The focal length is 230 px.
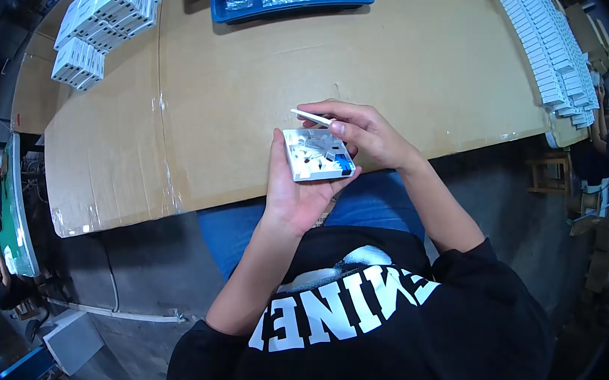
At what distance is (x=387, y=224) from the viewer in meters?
0.435

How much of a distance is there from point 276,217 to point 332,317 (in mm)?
157

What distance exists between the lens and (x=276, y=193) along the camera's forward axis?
0.931 feet

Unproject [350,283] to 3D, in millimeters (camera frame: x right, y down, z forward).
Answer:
(63, 128, 289)

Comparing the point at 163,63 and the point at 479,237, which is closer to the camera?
the point at 479,237

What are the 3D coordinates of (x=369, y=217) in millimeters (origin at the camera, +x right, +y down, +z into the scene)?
(133, 55, 451)

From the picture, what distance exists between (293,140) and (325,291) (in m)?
0.220

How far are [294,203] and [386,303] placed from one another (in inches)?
7.03

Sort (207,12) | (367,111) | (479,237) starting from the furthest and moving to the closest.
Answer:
(207,12) > (479,237) > (367,111)

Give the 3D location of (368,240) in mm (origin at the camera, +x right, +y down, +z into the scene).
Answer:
(120, 94, 406)

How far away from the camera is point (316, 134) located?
1.110 ft

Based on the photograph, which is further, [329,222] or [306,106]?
[329,222]

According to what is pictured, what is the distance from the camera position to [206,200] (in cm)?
41.3

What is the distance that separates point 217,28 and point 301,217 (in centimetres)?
44.4

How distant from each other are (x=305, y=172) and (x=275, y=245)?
0.103 metres

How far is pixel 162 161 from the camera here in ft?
1.327

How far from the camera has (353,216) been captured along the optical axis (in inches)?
18.33

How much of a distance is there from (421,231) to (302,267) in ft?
0.862

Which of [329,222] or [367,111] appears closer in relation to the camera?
[367,111]

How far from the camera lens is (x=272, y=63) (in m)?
0.400

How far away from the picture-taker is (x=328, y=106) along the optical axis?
0.285m

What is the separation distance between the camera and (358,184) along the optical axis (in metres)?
0.498

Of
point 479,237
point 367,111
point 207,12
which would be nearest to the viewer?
point 367,111
